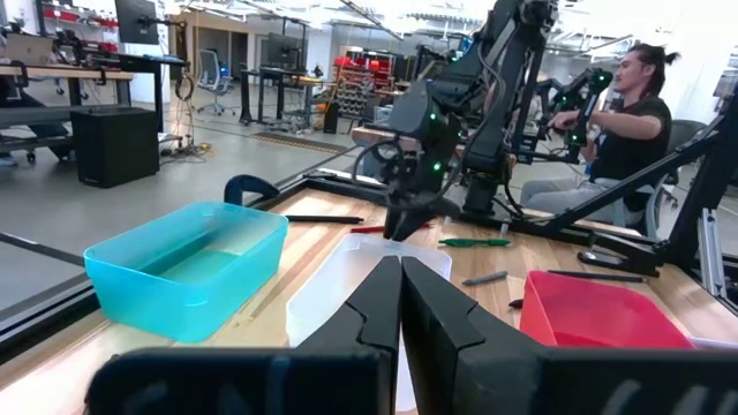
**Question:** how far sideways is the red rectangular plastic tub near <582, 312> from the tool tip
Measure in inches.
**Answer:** Right by 9.1in.

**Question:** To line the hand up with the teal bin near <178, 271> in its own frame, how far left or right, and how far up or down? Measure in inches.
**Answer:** Left by 9.6in, down by 6.5in.

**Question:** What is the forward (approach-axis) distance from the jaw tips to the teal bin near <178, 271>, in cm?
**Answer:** 29.9cm.

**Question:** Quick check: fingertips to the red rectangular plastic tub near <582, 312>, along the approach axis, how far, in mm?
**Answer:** 266mm.

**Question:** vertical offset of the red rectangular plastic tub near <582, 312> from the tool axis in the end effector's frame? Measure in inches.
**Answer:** Down by 7.9in.

